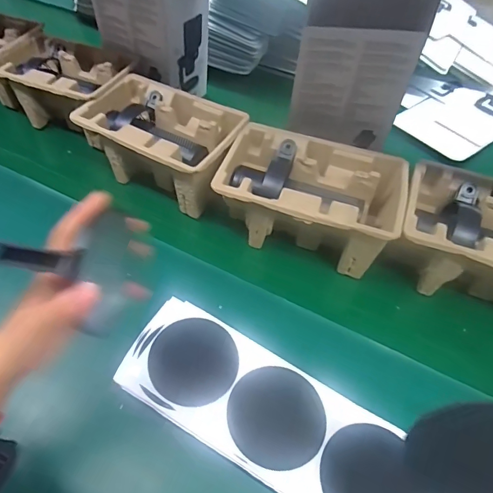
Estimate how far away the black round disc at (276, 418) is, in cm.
39.2
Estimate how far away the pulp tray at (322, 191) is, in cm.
54.4
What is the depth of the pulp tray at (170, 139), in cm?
61.4
